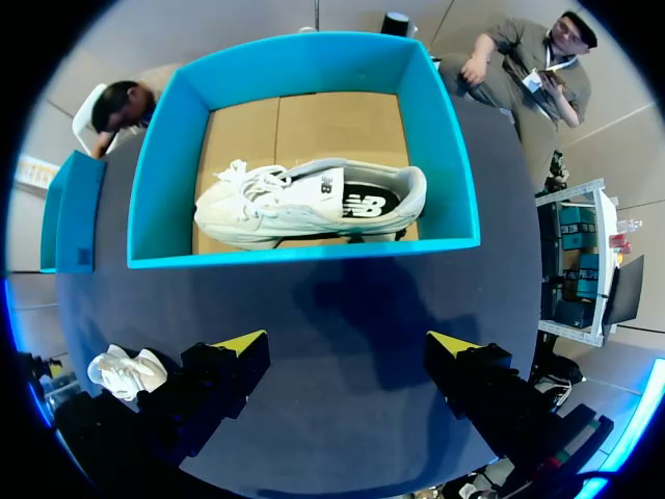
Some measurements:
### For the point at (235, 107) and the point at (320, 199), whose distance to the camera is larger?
That's the point at (235, 107).

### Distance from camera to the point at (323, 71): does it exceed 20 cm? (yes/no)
Yes

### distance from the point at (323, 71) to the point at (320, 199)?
Straight line: 24.4 cm.

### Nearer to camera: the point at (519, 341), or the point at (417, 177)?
Looks like the point at (417, 177).

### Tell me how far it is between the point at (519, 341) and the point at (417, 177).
I'd say 41.1 cm.

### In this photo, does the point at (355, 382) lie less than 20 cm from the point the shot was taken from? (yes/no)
No

